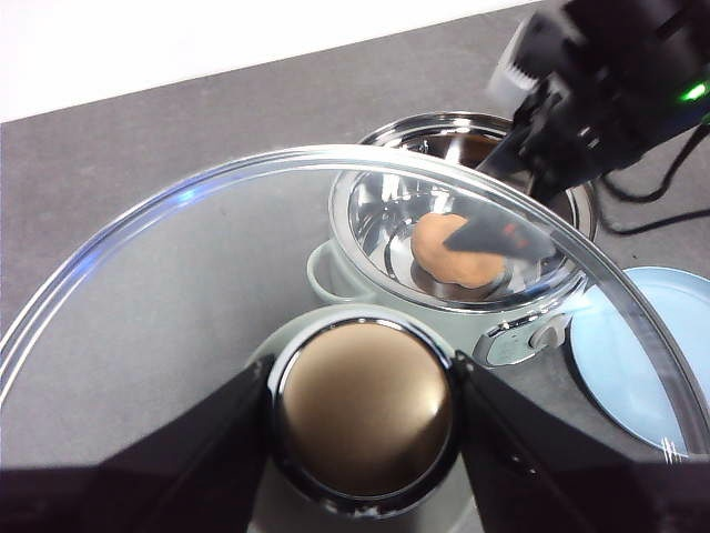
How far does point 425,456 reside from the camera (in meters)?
0.104

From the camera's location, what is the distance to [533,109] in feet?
1.041

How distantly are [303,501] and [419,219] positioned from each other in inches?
15.93

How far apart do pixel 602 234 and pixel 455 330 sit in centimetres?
29.2

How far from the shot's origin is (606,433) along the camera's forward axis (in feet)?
1.514

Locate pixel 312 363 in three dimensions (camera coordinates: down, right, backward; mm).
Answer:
(21, -11, -110)

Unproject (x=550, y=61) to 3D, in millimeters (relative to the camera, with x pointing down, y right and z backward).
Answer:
(-118, 108, -291)

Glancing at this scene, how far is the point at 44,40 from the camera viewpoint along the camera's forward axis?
2.266 ft

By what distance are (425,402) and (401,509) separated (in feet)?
0.070

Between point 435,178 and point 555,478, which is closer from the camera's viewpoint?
point 555,478

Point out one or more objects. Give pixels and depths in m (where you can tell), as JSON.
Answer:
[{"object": "plate", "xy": [628, 353], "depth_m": 0.497}, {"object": "glass lid", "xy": [168, 289]}, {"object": "black cable", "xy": [657, 222]}, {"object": "steamer", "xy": [444, 121], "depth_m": 0.526}, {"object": "potato", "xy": [435, 241], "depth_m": 0.471}]

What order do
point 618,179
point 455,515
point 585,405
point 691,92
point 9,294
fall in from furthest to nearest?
point 618,179
point 9,294
point 585,405
point 691,92
point 455,515

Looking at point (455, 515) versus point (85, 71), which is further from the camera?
point (85, 71)

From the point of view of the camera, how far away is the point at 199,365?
20.40 inches

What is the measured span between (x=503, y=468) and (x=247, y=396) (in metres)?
0.052

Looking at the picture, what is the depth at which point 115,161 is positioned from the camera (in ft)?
2.325

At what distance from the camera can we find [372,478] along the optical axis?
0.102 metres

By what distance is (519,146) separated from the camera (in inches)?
13.22
